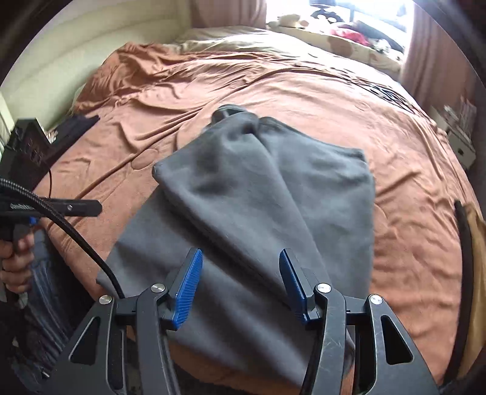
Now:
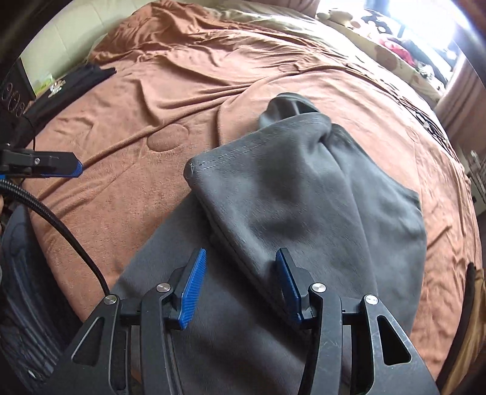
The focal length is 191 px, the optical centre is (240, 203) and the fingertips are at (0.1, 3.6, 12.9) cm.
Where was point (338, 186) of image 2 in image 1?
[258, 158]
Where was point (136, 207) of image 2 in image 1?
[127, 204]
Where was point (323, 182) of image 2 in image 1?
[244, 159]
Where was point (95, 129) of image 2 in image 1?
[93, 164]
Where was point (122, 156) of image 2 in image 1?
[115, 177]
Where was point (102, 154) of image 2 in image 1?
[100, 179]
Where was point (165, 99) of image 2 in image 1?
[140, 133]
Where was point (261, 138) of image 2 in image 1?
[198, 140]
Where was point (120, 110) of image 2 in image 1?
[109, 148]
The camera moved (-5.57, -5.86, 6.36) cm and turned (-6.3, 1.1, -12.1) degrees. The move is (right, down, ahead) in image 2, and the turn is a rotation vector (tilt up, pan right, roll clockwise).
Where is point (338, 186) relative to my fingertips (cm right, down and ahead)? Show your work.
In image 1: (258, 158)
Lens distortion: too large to triangulate
Depth ~ 14.3 cm
Right of the camera ~ 8.0 cm
Down from the camera ~ -1.4 cm
From the fingertips = (right, down, depth) - fingertips = (8.0, -1.4, 14.3) - (0.1, 3.6, 12.9) = (7.9, -5.0, 1.4) cm
Is that point where the fingertips would close? no
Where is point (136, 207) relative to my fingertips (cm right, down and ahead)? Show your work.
In image 1: (127, 204)
Lens distortion: too large to triangulate
Depth ~ 15.5 cm
Right of the camera ~ -9.5 cm
Down from the camera ~ 0.4 cm
From the fingertips = (right, down, depth) - fingertips = (-9.5, 0.4, 15.5) - (0.1, 3.6, 12.9) = (-9.6, -3.2, 2.6) cm
Is that point where the fingertips would close? no
